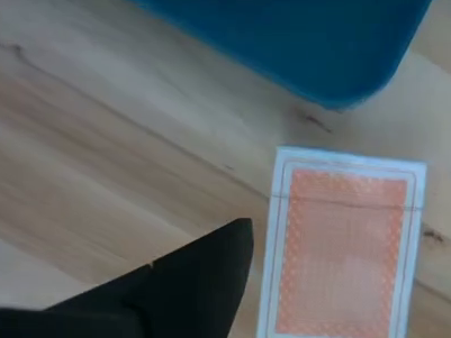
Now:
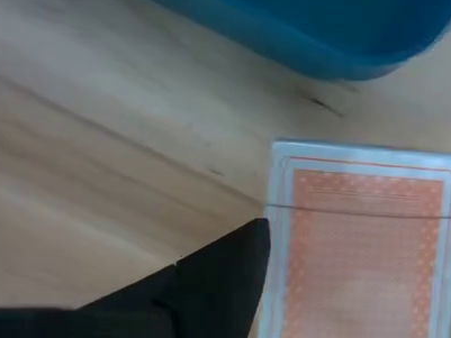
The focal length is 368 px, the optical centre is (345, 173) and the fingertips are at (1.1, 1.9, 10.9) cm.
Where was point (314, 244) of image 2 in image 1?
[306, 225]
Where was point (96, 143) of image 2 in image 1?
[141, 140]
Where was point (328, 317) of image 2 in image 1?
[316, 283]
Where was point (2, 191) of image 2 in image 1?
[70, 171]
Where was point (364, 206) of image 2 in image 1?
[346, 198]
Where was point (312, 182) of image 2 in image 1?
[306, 179]
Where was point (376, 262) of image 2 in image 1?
[353, 242]
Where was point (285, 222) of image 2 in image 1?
[283, 209]
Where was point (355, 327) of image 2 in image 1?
[336, 292]
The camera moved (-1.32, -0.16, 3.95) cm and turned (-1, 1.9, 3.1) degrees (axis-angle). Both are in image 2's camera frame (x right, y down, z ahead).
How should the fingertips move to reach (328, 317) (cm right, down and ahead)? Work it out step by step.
Same point in image 1: (316, 283)
Lens distortion: small
With the camera's turn undone = (316, 283) rotated by (1, -1.9, -3.1) degrees = (310, 278)
Parallax in y = 278 - 317 = -39 px
Pixels from centre = 278 - 173 = 105 px
Depth = (focal length * move down - pixels from centre * move ahead) / parallax = (368 * (-0.16) - 105 * 3.95) / (-39) = (-58.88 - 414.75) / (-39) = -473.63 / (-39) = 12.1 cm
Right of the camera = (x - centre x) * depth / focal length = (328 - 345) * 12.1 / 368 = -0.6 cm
Down from the camera = (y - centre y) * depth / focal length = (317 - 173) * 12.1 / 368 = 4.7 cm
From the fingertips = (right, down, depth) - fingertips = (-0.6, 4.7, 12.1) - (1.1, 1.9, 10.9) = (-1.7, 2.8, 1.2) cm
Would the fingertips close on that exact spot? no
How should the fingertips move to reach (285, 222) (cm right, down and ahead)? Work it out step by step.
Same point in image 1: (283, 209)
Lens distortion: small
With the camera's turn undone = (283, 209) rotated by (1, -1.9, -3.1) degrees = (272, 206)
Parallax in y = 206 - 222 = -16 px
Pixels from centre = 206 - 173 = 33 px
Depth = (focal length * move down - pixels from centre * move ahead) / parallax = (368 * (-0.16) - 33 * 3.95) / (-16) = (-58.88 - 130.35) / (-16) = -189.23 / (-16) = 11.8 cm
Right of the camera = (x - centre x) * depth / focal length = (285 - 345) * 11.8 / 368 = -1.9 cm
Down from the camera = (y - centre y) * depth / focal length = (222 - 173) * 11.8 / 368 = 1.6 cm
From the fingertips = (right, down, depth) - fingertips = (-1.9, 1.6, 11.8) - (1.1, 1.9, 10.9) = (-3.0, -0.3, 0.9) cm
Would the fingertips close on that exact spot? maybe
